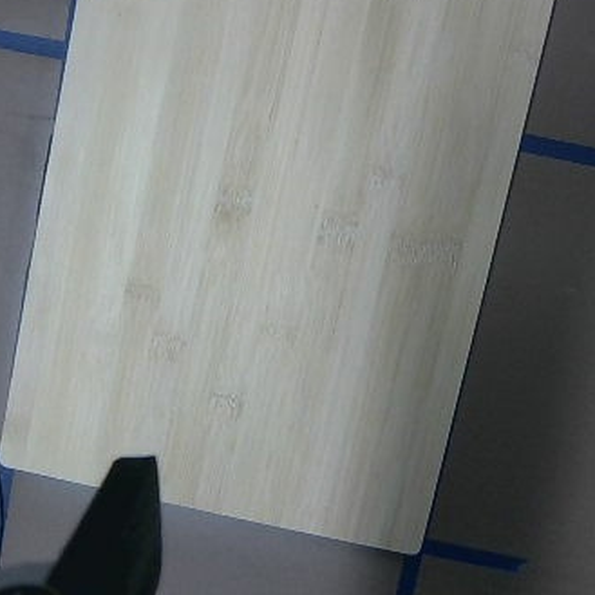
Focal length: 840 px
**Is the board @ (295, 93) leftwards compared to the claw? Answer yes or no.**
yes

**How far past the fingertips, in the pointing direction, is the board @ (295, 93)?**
about 28.9 cm

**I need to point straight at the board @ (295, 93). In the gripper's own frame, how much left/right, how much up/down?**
3.9 cm to the left, 7.0 cm up

